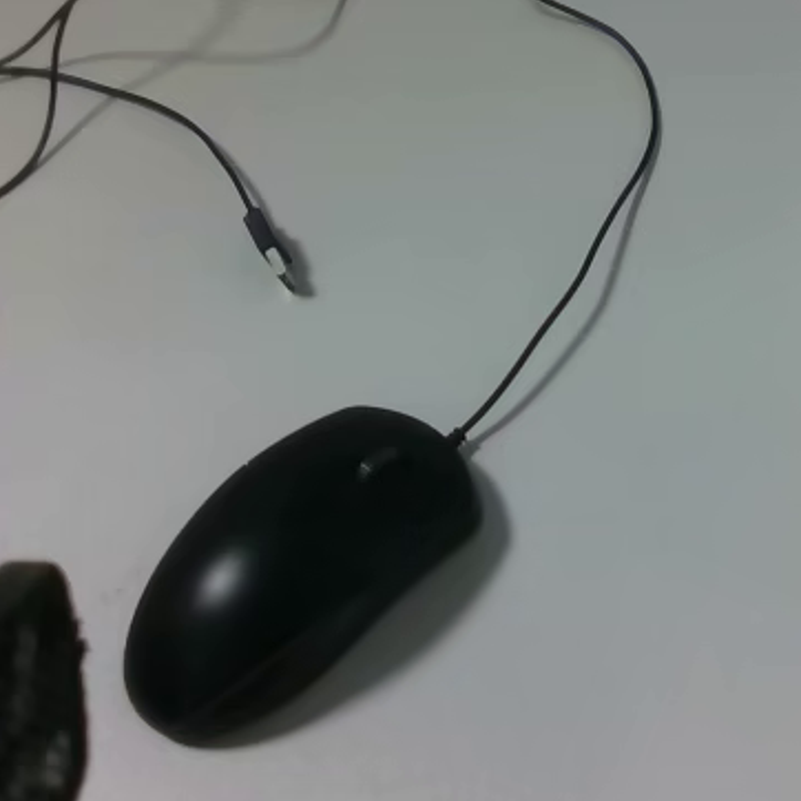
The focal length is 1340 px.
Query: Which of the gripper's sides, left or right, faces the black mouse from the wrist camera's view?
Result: left
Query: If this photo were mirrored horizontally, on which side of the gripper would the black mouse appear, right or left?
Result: right
